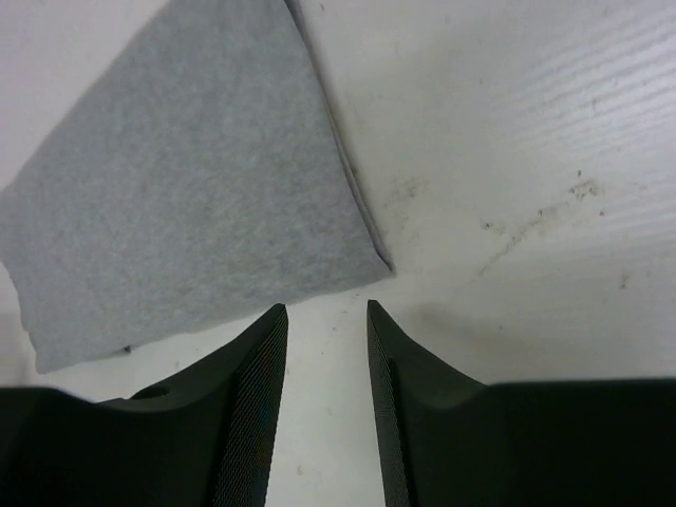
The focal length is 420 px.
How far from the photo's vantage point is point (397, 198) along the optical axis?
0.18 m

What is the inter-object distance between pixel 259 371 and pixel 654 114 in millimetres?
144

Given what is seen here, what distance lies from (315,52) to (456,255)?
0.12 metres

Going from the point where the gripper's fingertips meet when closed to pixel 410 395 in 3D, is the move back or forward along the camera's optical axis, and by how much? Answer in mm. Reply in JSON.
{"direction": "back", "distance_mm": 79}

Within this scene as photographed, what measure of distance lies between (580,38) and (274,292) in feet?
0.59

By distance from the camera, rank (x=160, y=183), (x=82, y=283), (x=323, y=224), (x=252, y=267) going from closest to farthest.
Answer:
1. (x=323, y=224)
2. (x=252, y=267)
3. (x=160, y=183)
4. (x=82, y=283)

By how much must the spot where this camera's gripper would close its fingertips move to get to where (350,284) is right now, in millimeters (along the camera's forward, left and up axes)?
(56, -10, 6)

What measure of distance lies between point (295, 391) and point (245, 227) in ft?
0.32

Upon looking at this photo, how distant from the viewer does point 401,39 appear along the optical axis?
17.4 centimetres

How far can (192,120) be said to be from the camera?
0.26 metres

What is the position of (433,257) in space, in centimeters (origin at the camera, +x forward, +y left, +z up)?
(17.9, -4.0, 0.0)

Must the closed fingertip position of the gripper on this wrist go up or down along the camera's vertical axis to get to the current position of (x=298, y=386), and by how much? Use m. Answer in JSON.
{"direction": "down", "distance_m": 0.053}

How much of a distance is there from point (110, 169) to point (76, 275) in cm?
11.7

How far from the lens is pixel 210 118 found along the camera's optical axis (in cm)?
24.6

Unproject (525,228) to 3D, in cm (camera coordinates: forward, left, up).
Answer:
(15.7, -7.0, 1.1)

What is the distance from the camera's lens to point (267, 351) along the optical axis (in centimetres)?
11.2

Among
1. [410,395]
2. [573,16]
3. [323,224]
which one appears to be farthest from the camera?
[323,224]

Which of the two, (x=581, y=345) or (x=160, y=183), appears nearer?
(x=581, y=345)

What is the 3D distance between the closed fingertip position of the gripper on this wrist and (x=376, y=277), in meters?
0.05

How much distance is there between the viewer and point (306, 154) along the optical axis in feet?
0.69

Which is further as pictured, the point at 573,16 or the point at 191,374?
the point at 573,16

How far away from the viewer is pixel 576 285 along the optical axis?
15.0 centimetres

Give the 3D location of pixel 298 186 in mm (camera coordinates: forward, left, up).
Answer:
(215, 21, 37)

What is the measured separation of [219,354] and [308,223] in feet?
0.41

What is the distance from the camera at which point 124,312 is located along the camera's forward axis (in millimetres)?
329

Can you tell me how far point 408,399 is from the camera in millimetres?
69

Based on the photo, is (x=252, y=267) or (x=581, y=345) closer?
(x=581, y=345)
